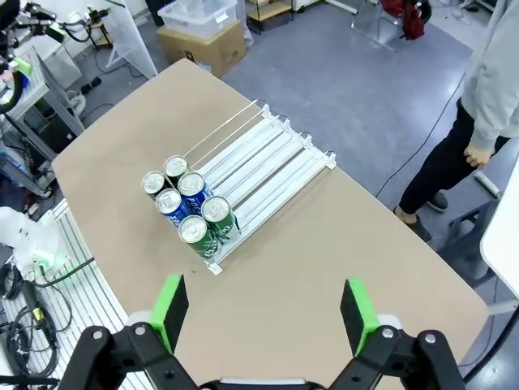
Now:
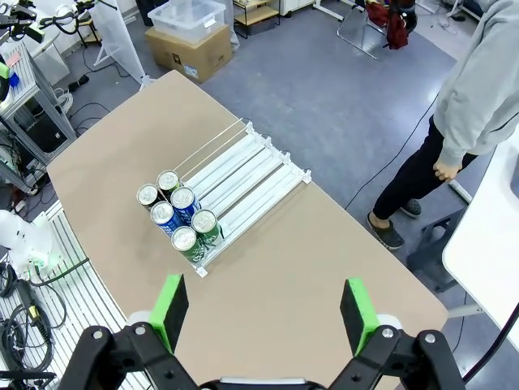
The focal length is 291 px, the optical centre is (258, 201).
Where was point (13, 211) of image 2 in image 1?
[26, 214]
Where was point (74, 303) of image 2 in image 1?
[80, 305]
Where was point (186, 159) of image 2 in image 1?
[197, 147]
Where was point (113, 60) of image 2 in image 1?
[126, 61]
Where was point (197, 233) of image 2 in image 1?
[208, 223]
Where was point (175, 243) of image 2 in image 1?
[183, 234]
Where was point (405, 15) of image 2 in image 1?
[419, 4]
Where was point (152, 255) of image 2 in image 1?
[161, 251]
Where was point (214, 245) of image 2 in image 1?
[228, 238]
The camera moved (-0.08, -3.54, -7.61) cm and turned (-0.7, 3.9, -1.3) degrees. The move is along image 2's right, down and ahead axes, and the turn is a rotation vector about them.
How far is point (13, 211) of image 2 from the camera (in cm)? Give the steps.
Match in image 1: (26, 214)
Lens distortion: too large to triangulate
Depth by eye ~ 168.1 cm
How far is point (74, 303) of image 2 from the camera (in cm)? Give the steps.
Match in image 1: (80, 305)
Lens distortion: too large to triangulate
Depth by eye ~ 77.1 cm
